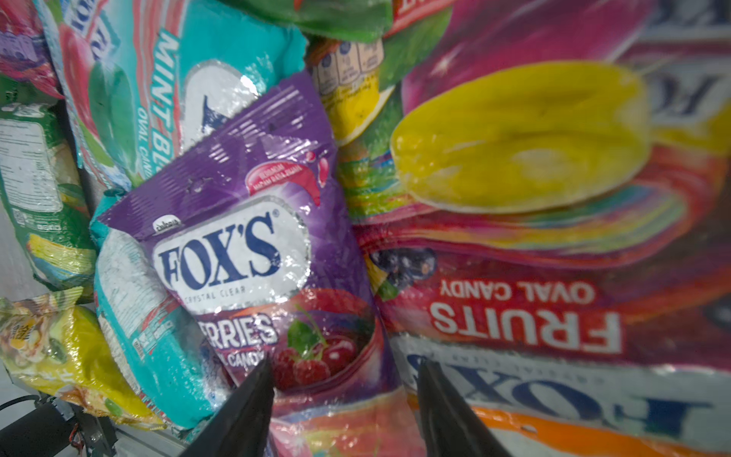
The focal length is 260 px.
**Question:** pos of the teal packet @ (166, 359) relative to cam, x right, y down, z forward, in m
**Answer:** (-0.099, 0.067, 0.141)

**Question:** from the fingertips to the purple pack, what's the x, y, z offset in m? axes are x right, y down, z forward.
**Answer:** (-0.036, -0.053, -0.008)

